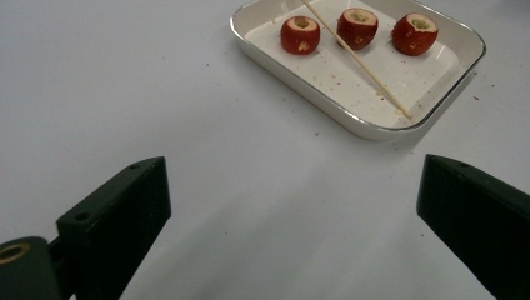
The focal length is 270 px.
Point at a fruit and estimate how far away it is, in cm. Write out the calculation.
Position in the image: (414, 33)
Edge pixels: (395, 25), (432, 43)
Apparent span = √((432 - 395)² + (43 - 25)²) = 41 px
Actual span ≈ 3.0 cm
Depth = focal length × actual span / apparent span = 270 × 3.0 / 41 = 19.8 cm
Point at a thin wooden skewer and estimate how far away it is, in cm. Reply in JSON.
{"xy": [365, 68], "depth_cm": 19.2}
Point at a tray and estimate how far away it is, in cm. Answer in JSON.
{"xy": [424, 78], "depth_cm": 19.6}
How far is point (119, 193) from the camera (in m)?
0.066
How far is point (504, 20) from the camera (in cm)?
25.8
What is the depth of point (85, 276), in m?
0.056
